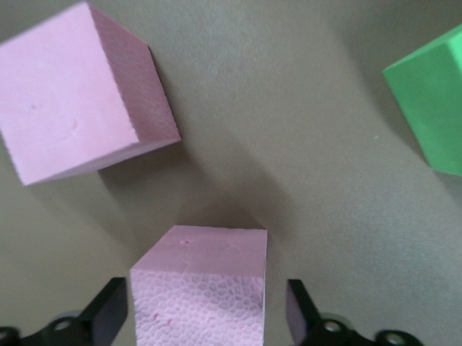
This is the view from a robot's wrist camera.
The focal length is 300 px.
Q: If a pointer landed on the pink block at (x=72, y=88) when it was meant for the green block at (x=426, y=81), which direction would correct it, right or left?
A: right
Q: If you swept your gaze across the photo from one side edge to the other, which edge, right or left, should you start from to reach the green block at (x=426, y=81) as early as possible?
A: right
